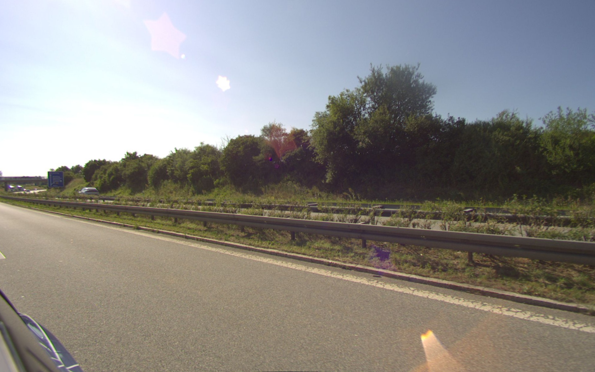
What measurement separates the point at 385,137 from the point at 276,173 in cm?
1447

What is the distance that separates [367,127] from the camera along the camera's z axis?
76.8 ft

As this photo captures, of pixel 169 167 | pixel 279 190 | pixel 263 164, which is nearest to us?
pixel 279 190

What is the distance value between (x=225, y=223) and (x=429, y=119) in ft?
62.0

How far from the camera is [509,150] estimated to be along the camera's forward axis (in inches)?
764

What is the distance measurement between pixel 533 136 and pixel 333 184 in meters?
14.5

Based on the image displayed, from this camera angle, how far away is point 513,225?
4.86 metres

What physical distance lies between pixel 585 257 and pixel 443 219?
272cm

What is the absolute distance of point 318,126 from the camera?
90.5 ft

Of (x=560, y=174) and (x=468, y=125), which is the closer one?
(x=560, y=174)

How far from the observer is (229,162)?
3794cm

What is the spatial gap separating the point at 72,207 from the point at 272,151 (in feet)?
64.4

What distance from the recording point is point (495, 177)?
64.8 ft

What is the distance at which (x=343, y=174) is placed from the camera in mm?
28885

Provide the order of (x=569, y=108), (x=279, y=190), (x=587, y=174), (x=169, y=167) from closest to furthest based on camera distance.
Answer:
(x=587, y=174)
(x=569, y=108)
(x=279, y=190)
(x=169, y=167)

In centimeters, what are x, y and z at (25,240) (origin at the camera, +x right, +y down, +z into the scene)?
(-822, 165, 952)

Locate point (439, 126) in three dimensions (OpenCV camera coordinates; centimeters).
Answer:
(1022, -393, 2154)

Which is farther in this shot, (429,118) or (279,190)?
(279,190)

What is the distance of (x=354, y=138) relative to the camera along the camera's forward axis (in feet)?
78.4

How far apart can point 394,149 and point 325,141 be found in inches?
212

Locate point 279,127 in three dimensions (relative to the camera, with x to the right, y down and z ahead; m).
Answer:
(-1.56, -6.20, 34.68)

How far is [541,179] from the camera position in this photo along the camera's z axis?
60.9 feet
